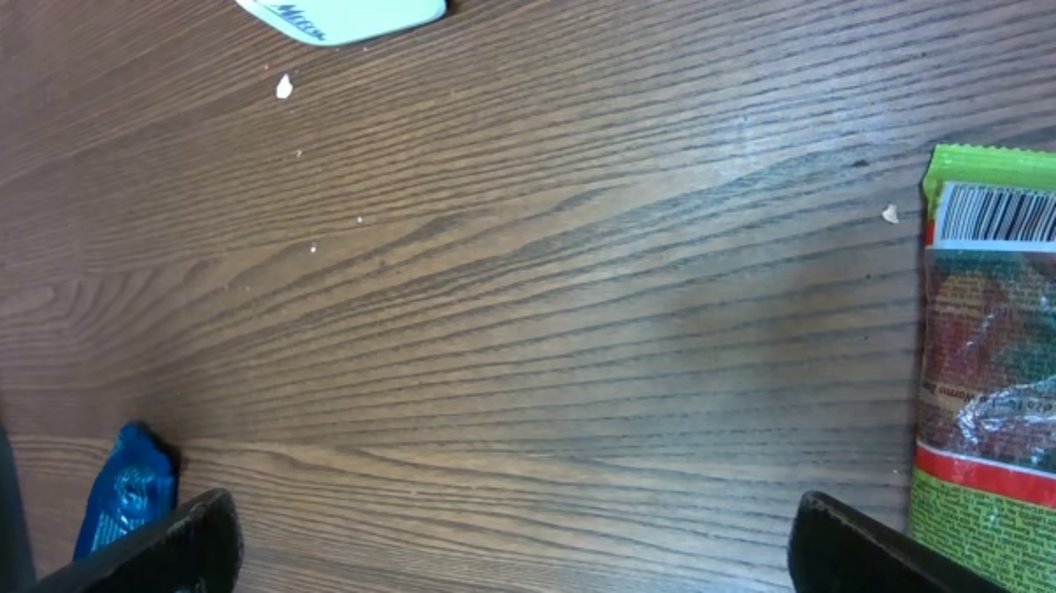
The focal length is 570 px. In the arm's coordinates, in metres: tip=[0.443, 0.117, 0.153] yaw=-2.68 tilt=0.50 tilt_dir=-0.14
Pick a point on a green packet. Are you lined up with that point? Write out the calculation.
Green packet: pixel (995, 483)
Spot straight below the gripper: (671, 344)
Error right in the image ≈ 0.106 m
Error up in the image ≈ -0.032 m
Image right, in the arm's axes = (cos(yaw), sin(yaw)) = (cos(-2.68), sin(-2.68)) = (-0.895, -0.445)
Image up, in the arm's axes = (-sin(yaw), cos(yaw)) = (0.445, -0.895)
Move = error right × image right + error up × image up = 0.106 × (-0.895, -0.445) + (-0.032) × (0.445, -0.895) = (-0.109, -0.019) m
Target = tip + move = (0.443, 0.117) + (-0.109, -0.019) = (0.334, 0.098) m
Distance to move = √((-0.109)² + (-0.019)²) = 0.111 m
Lined up (within 0.02 m)? 0.111 ≥ 0.02, so no
